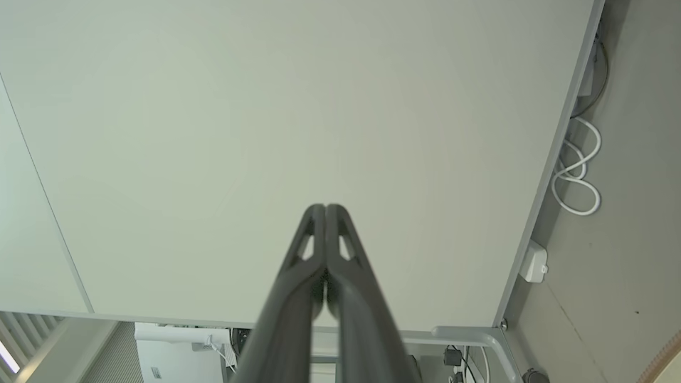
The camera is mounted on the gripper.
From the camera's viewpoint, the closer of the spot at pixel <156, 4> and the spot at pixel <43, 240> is the spot at pixel <156, 4>.
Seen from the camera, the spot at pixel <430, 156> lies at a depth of 75.9cm.
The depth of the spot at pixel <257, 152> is 75.5cm.
